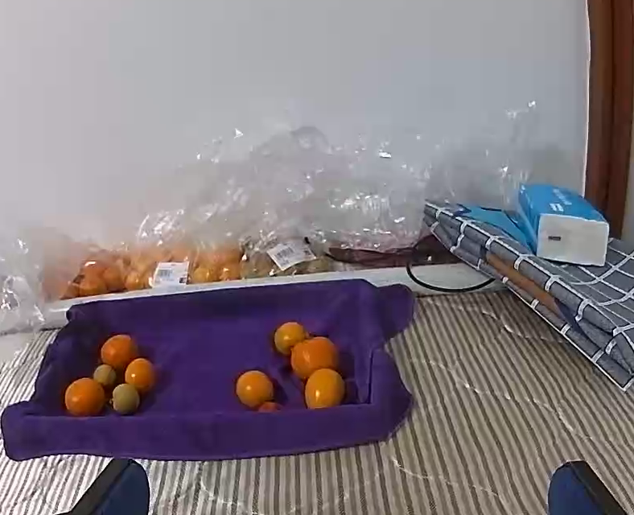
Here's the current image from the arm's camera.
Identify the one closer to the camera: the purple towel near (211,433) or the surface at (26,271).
The purple towel near (211,433)
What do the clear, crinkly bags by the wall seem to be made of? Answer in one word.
Plastic
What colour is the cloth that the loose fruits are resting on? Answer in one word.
Purple
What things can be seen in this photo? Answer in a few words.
Fruits, a cloth, clear bags, a tissue pack, folded checked fabric, a striped bed cover
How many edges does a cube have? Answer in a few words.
Twelve edges
